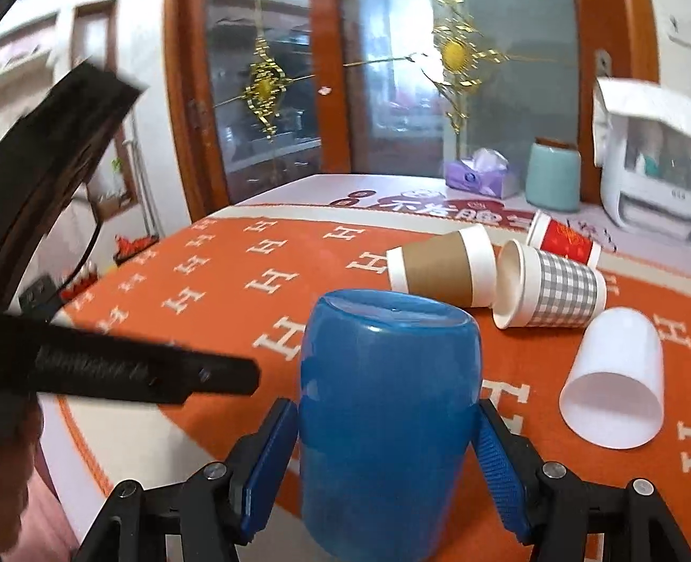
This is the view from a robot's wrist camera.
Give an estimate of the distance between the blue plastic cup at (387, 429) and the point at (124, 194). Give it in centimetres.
approx 191.7 centimetres

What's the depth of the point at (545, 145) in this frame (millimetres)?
Close to 497 millimetres.

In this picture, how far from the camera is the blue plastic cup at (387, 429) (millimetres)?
That's 84 millimetres.

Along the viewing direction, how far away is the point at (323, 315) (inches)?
It's 3.9 inches away.

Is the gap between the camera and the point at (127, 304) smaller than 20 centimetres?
no

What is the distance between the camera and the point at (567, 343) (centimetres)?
Depth: 22.1 centimetres.

